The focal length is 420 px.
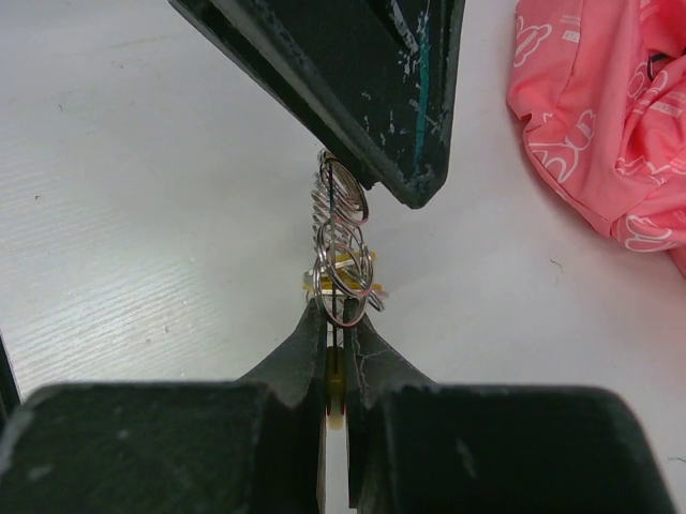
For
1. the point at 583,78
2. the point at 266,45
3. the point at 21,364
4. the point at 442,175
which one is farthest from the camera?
the point at 583,78

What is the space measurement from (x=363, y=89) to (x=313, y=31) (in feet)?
0.050

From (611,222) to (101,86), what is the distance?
12.66 inches

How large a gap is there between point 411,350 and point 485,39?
10.31 inches

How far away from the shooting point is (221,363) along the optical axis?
21.4 cm

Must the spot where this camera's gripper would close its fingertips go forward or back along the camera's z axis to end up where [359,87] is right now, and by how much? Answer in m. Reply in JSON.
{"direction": "back", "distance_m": 0.063}

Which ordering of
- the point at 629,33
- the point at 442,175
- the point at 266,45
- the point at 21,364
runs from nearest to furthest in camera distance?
the point at 266,45 → the point at 442,175 → the point at 21,364 → the point at 629,33

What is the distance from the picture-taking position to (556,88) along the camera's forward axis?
11.57 inches

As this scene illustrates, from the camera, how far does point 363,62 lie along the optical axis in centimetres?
8.5

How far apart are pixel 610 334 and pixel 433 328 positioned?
125 millimetres

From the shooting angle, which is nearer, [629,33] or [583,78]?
[629,33]

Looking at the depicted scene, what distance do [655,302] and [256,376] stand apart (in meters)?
0.312

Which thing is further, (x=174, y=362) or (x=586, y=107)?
(x=586, y=107)

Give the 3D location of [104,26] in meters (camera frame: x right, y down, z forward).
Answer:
(-0.151, -0.147, 0.263)

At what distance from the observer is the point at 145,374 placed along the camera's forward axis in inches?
8.07

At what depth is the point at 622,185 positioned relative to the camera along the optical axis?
0.797ft

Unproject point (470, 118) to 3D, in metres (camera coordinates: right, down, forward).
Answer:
(0.093, -0.102, 0.304)

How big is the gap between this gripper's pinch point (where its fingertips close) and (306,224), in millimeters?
108

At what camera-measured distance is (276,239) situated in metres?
0.242

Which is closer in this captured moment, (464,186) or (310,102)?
(310,102)

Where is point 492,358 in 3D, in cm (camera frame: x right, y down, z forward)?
(8.9, 5.9, 24.7)

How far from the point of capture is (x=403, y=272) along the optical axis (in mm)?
253

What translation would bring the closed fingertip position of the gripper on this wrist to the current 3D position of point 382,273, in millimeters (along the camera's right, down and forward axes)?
(25, -8, 100)

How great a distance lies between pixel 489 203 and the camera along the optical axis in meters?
0.283

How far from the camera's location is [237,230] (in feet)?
0.783

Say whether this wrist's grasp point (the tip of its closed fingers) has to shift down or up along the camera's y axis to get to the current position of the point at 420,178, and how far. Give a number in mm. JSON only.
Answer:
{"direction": "up", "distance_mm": 37}

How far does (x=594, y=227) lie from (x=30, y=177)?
1.109 ft
